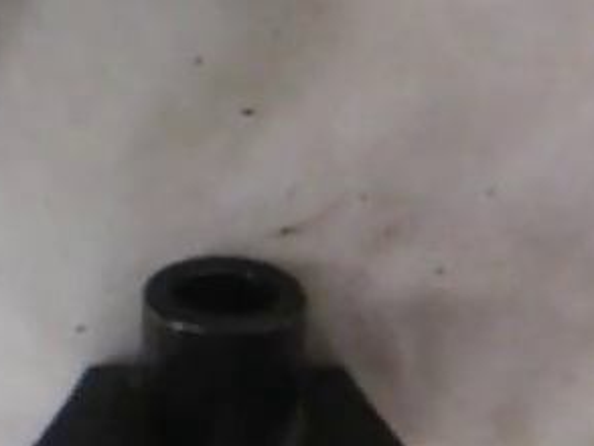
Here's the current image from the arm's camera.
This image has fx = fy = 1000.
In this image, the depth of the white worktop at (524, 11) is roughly 10.4 centimeters.
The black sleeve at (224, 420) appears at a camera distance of 10.6 centimeters.
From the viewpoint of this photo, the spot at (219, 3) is 10.3 centimeters away.
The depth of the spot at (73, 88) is 10.6 centimeters.
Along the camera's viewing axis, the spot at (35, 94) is 10.6 centimeters out.
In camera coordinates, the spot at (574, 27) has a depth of 10.5 centimeters.
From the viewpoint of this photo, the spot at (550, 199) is 11.3 centimeters away.
